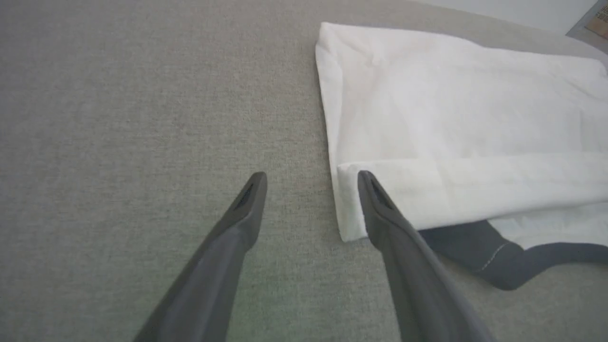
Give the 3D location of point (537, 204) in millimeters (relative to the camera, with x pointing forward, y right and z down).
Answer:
(160, 168, 29)

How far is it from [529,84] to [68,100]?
0.418 m

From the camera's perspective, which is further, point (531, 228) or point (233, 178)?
point (531, 228)

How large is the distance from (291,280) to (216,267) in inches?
2.55

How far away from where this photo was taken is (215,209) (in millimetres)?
129

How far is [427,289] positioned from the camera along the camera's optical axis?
0.060 meters

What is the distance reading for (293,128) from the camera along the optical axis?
164 millimetres

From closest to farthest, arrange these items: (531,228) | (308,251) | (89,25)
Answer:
(308,251) → (531,228) → (89,25)

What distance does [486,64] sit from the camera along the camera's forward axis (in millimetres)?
245

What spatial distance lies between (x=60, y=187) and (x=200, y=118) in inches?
3.29

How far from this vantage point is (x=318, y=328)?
11.2 centimetres

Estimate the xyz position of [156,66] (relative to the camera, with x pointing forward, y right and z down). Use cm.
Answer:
(17.4, -11.0, -7.3)

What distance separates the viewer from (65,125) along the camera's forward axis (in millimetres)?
140

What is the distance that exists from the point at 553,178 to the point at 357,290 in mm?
182

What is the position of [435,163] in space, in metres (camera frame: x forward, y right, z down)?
(0.161, 0.092, 0.000)

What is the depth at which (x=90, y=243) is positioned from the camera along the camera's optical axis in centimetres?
11.1

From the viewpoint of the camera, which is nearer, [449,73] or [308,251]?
[308,251]

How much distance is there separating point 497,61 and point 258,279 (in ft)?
1.069

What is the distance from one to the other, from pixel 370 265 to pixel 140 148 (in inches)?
5.93

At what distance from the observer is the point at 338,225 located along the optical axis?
0.138m

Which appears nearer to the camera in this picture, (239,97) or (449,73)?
(239,97)

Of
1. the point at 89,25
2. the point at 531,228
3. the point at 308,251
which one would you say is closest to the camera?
the point at 308,251

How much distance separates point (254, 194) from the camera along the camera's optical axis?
0.095m
